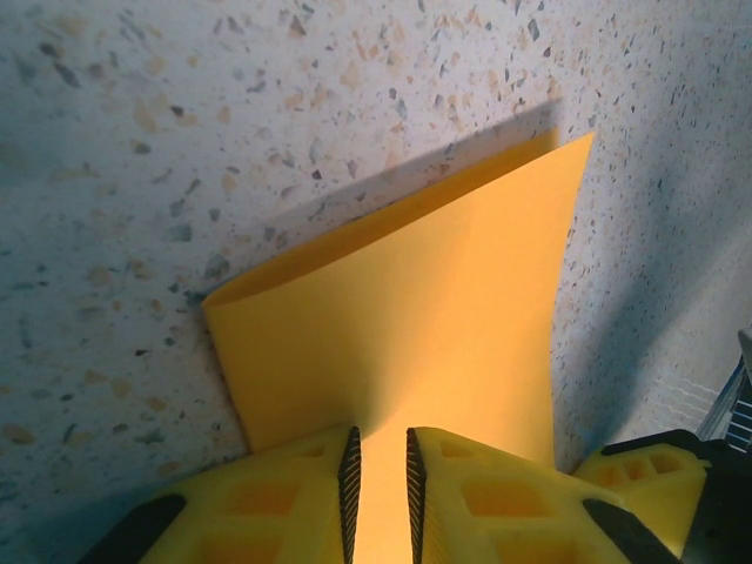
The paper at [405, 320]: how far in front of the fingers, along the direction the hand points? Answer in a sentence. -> The forward offset of the paper at [405, 320] from the gripper's fingertips along the gripper's axis is 1.2 centimeters.
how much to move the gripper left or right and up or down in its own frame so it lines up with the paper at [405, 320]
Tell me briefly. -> Move 0.5 centimeters to the right and 2.3 centimeters up.
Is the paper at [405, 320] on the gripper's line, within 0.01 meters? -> No
